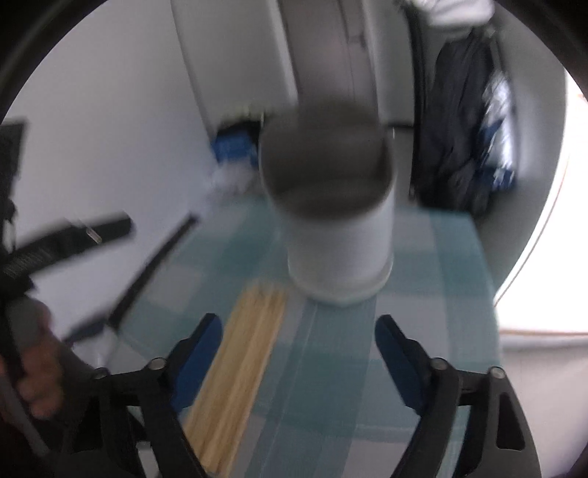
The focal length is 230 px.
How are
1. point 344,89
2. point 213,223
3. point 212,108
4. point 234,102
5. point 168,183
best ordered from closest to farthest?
point 213,223
point 168,183
point 212,108
point 234,102
point 344,89

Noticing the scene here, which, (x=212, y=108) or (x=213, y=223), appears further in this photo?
(x=212, y=108)

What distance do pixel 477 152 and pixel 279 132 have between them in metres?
0.356

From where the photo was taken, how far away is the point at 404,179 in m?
1.183

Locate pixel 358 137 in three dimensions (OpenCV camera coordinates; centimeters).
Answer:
(4.9, -9.9, 17.0)

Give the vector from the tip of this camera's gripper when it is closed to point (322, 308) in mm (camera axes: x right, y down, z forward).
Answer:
(22, 18, 96)

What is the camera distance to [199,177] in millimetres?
1177

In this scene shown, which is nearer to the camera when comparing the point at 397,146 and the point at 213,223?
the point at 213,223

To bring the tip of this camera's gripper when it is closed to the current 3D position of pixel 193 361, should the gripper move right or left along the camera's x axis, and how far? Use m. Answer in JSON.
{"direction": "left", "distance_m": 0.042}

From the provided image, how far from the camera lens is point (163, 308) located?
254 millimetres

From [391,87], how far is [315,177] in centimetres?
233.6

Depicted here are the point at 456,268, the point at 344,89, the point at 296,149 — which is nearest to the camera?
the point at 296,149

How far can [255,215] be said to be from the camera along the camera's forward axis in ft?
1.213

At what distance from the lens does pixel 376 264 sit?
200 mm

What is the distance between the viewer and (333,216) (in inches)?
6.76

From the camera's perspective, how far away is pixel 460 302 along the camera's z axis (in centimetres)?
19.2

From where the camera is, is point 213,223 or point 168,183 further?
point 168,183

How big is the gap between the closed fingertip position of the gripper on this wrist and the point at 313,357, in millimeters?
82

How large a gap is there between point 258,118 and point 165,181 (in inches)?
24.87

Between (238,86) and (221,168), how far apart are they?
2.454ft

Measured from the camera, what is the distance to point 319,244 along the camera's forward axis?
0.169 metres

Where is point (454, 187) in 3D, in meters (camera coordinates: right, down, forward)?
(0.296, -0.130, 0.349)

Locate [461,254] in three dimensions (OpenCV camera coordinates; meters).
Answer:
(0.203, 0.000, 0.234)

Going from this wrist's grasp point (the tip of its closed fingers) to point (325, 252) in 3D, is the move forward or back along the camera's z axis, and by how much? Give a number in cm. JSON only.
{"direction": "forward", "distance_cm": 4.4}

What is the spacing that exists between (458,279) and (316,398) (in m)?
0.197

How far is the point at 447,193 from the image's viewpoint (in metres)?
0.377

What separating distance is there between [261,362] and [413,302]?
16.0 cm
